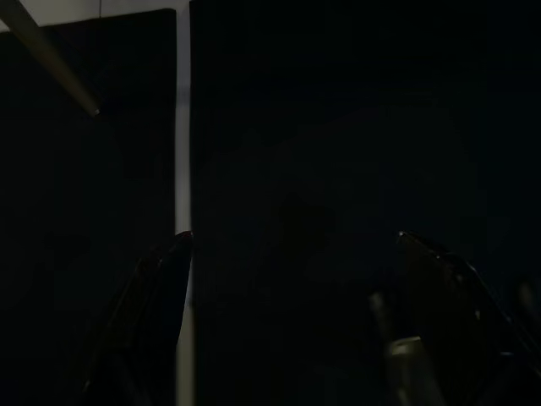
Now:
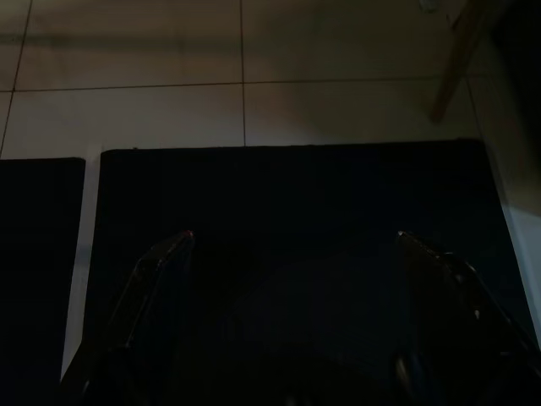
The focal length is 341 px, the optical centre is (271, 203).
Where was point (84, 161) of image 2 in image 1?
[174, 11]
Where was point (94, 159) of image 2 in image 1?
[183, 8]
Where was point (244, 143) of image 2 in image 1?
out of view
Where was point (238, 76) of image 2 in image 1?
out of view
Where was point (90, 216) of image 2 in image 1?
[187, 57]
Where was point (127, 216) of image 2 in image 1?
[221, 55]
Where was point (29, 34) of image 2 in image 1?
out of view
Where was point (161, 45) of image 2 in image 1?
out of view
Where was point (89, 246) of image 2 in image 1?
[189, 84]
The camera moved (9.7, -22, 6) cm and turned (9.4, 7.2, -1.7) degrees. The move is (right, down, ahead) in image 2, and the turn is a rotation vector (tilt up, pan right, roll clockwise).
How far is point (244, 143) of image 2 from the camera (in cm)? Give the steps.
In image 1: out of view, so can't triangulate
Depth by eye ~ 73.6 cm
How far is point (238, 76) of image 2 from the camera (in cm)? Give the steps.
In image 1: out of view, so can't triangulate
Depth by eye ~ 79.5 cm
